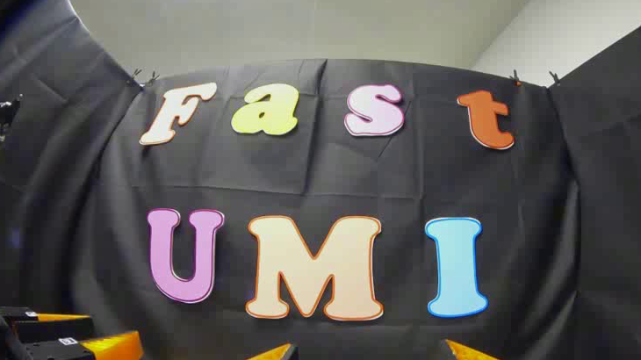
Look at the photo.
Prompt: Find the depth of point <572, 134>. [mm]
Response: 802

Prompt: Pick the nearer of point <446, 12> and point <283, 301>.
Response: point <283, 301>

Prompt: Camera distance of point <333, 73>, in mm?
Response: 1052

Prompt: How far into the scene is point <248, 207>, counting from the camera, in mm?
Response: 766

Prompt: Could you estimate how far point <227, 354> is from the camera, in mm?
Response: 605

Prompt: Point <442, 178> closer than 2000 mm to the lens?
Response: yes

